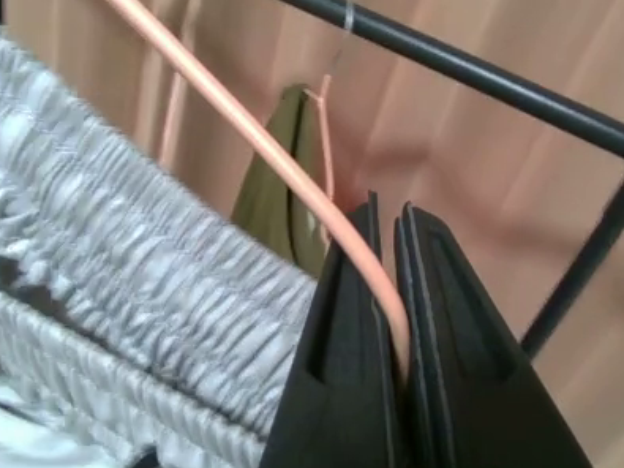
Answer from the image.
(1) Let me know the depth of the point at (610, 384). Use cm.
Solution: Around 59.9 cm
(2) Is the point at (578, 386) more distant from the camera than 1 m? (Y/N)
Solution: N
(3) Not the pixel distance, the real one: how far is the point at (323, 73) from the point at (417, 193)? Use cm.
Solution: Around 16.9 cm
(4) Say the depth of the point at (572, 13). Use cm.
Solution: Around 43.6 cm
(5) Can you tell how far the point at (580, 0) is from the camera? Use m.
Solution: Around 0.429 m
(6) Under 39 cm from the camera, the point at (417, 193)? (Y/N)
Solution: N
